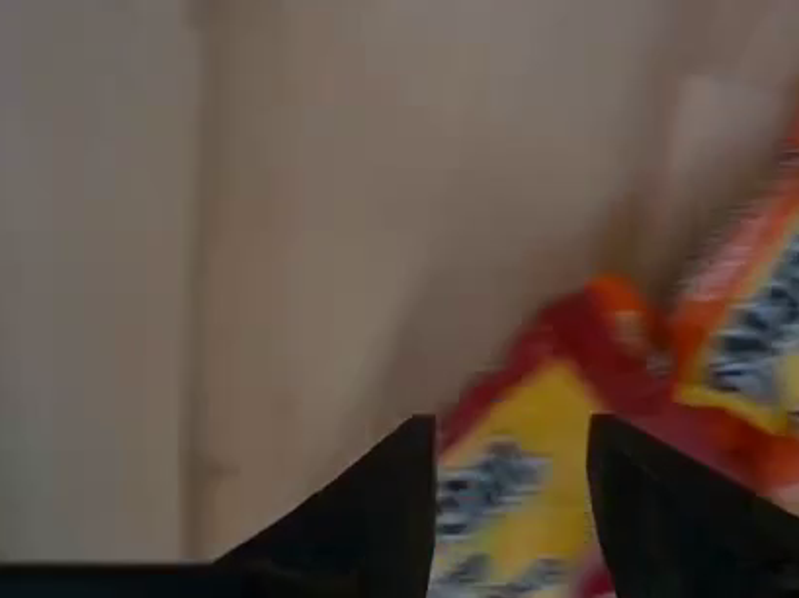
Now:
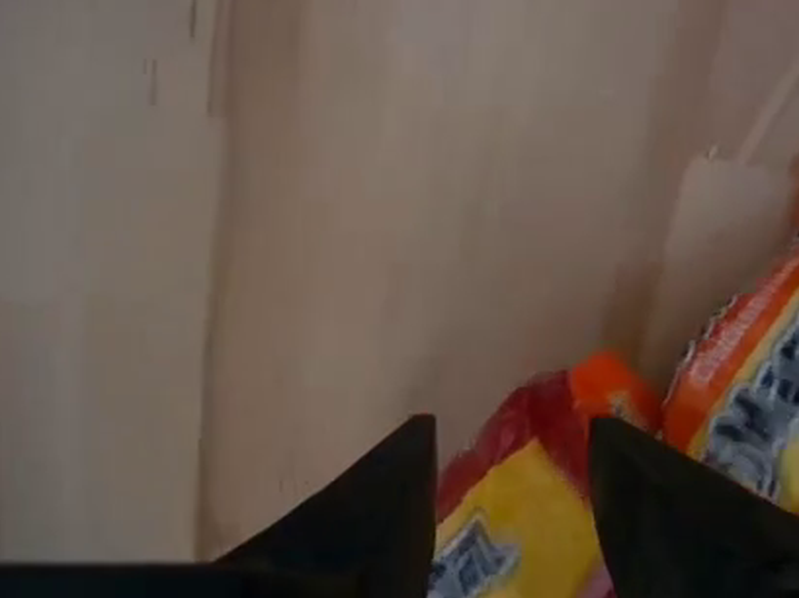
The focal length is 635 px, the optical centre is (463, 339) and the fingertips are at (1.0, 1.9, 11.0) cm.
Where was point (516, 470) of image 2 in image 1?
[539, 388]
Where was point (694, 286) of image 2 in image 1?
[693, 201]
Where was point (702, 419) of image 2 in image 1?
[705, 335]
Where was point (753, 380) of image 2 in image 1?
[751, 299]
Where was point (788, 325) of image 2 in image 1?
[783, 248]
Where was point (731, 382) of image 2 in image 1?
[731, 301]
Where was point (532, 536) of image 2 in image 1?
[558, 450]
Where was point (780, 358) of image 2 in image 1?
[776, 279]
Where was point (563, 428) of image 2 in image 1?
[590, 345]
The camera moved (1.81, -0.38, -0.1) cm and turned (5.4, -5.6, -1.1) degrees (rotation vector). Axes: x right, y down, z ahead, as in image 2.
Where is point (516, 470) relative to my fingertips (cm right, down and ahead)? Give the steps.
Same point in image 1: (539, 388)
Lens distortion: small
Corrected for the turn = (539, 388) rotated by (-5.4, 5.6, 1.1) degrees = (603, 452)
Disparity in x = 603 − 516 = 87 px
Pixels from centre = 603 − 463 = 140 px
Depth = (focal length × move right − pixels from centre × move ahead) ÷ disparity = (635 × 1.81 − 140 × (-0.1)) ÷ 87 = (1149.35 − (-14)) ÷ 87 = 1163.35 ÷ 87 = 13.4 cm
Right of the camera = (x − centre x) × depth ÷ focal length = (516 − 463) × 13.4 ÷ 635 = 1.1 cm
Down from the camera = (y − centre y) × depth ÷ focal length = (470 − 339) × 13.4 ÷ 635 = 2.8 cm
From the fingertips = (right, down, depth) − fingertips = (1.1, 2.8, 13.4) − (1.0, 1.9, 11.0) = (0.1, 0.9, 2.4) cm
Between the fingers? no
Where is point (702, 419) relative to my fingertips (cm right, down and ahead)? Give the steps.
Same point in image 1: (705, 335)
Lens distortion: small
Corrected for the turn = (705, 335) rotated by (-5.4, 5.6, 1.1) degrees = (780, 402)
Disparity in x = 780 − 702 = 78 px
Pixels from centre = 780 − 463 = 317 px
Depth = (focal length × move right − pixels from centre × move ahead) ÷ disparity = (635 × 1.81 − 317 × (-0.1)) ÷ 78 = (1149.35 − (-31.7)) ÷ 78 = 1181.05 ÷ 78 = 15.1 cm
Right of the camera = (x − centre x) × depth ÷ focal length = (702 − 463) × 15.1 ÷ 635 = 5.7 cm
Down from the camera = (y − centre y) × depth ÷ focal length = (419 − 339) × 15.1 ÷ 635 = 1.9 cm
From the fingertips = (right, down, depth) − fingertips = (5.7, 1.9, 15.1) − (1.0, 1.9, 11.0) = (4.7, 0.0, 4.1) cm
Between the fingers? no
